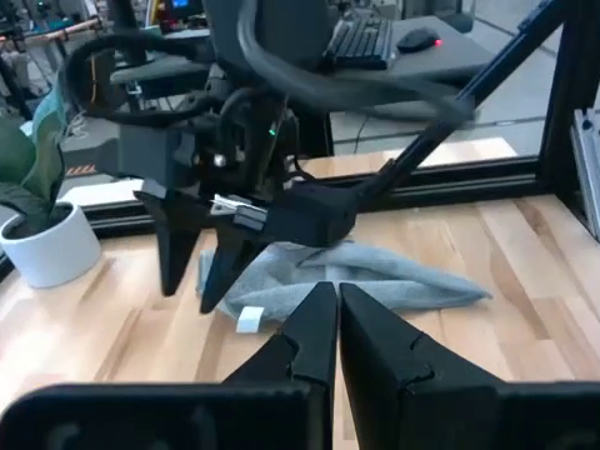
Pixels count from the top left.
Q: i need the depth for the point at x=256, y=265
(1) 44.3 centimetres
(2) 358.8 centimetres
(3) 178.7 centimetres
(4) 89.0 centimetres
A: (1) 44.3 centimetres
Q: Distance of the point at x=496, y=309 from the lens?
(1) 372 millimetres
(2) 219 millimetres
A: (1) 372 millimetres
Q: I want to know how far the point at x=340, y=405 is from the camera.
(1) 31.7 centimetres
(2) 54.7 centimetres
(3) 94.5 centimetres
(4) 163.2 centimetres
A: (1) 31.7 centimetres
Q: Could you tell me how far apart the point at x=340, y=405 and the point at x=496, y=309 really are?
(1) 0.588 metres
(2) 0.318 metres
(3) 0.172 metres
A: (3) 0.172 metres
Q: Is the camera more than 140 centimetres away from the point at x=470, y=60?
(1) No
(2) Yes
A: (1) No
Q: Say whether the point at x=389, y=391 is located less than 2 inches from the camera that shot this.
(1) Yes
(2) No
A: (2) No
